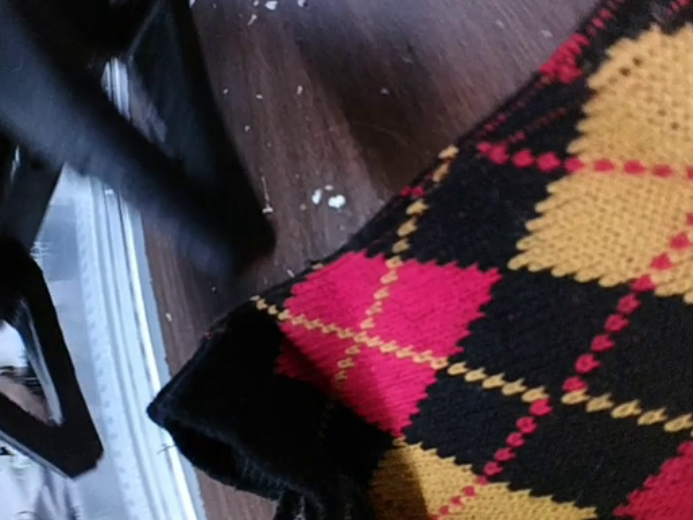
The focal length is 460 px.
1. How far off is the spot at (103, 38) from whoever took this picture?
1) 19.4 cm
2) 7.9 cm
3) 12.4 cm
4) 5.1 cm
2
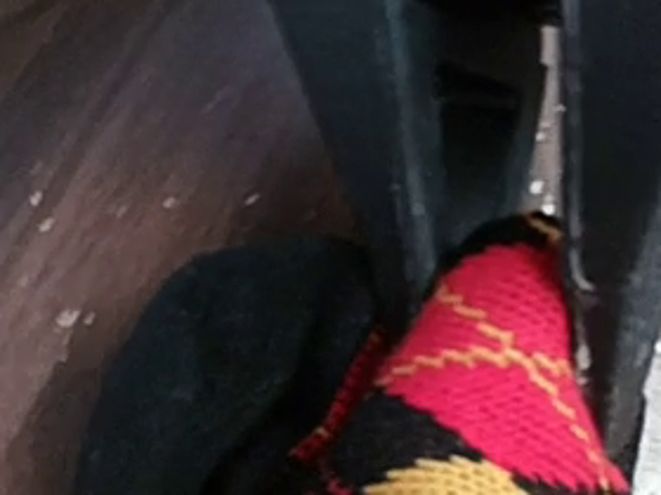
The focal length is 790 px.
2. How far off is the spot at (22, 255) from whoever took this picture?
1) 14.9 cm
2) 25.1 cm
1
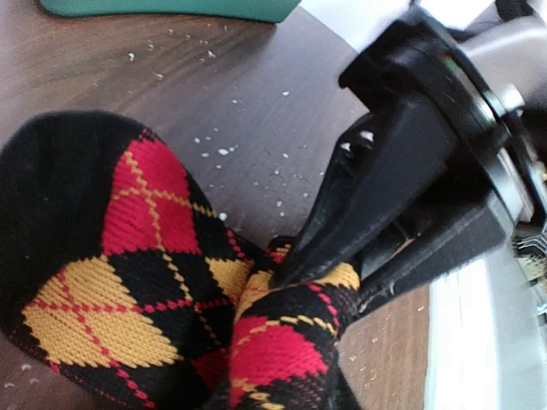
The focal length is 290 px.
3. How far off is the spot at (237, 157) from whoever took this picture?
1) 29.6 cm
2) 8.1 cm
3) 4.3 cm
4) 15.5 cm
4
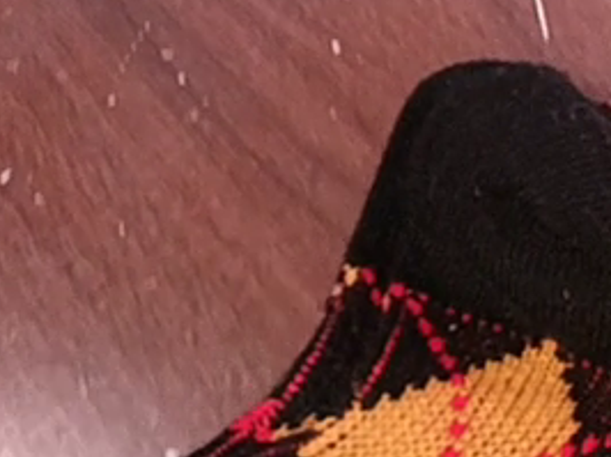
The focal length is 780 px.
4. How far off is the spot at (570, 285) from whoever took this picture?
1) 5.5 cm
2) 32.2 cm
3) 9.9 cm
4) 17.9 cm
3
